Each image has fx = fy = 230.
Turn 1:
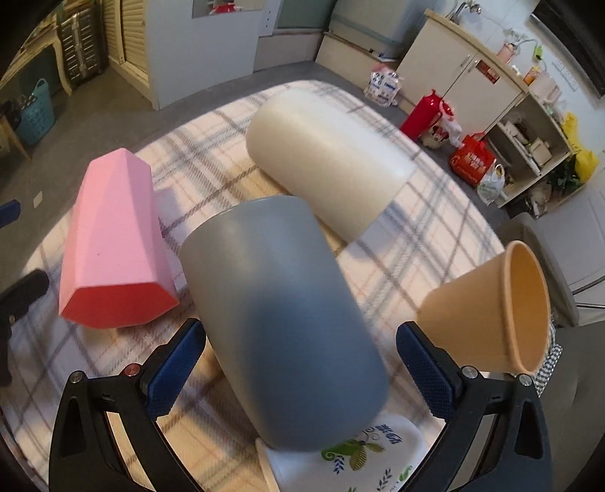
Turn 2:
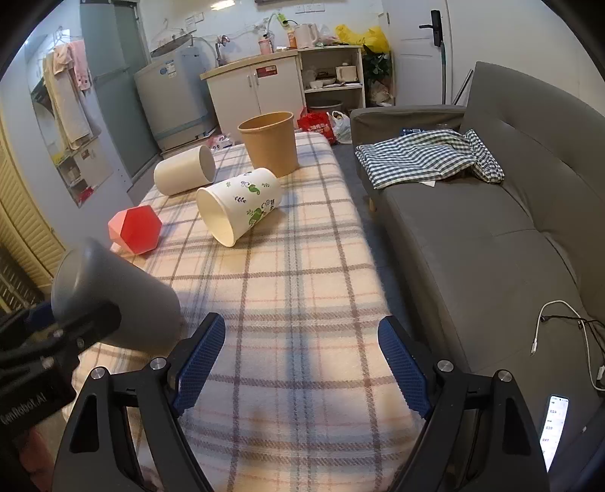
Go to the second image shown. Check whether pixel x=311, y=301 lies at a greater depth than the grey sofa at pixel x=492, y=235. no
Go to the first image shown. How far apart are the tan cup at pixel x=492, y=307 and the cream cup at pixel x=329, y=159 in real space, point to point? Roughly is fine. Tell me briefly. Approximately 121 mm.
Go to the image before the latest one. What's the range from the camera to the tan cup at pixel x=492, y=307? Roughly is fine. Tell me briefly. Depth: 93 mm.
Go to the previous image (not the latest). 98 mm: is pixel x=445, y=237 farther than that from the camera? yes
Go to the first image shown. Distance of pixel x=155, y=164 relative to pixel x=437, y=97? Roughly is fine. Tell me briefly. About 1315 mm.
